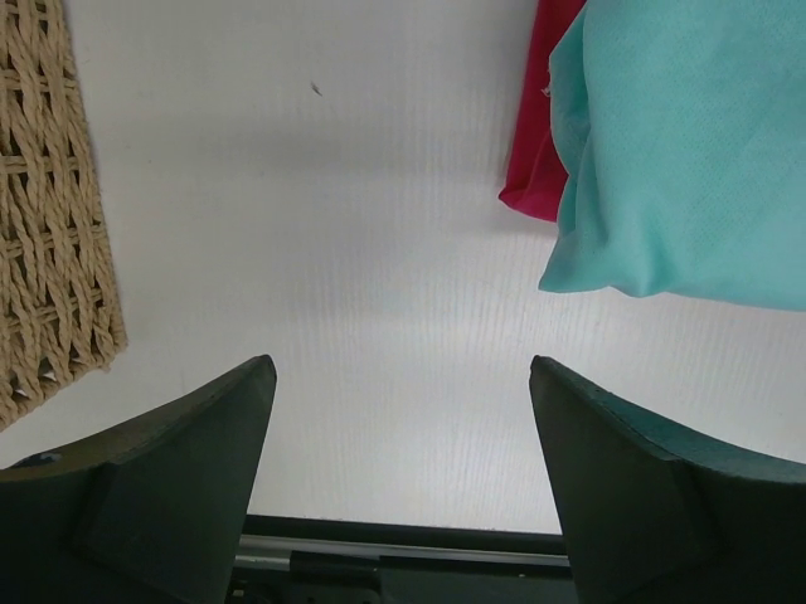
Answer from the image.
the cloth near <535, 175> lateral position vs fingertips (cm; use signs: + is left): -6
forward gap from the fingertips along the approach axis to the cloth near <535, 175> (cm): 10
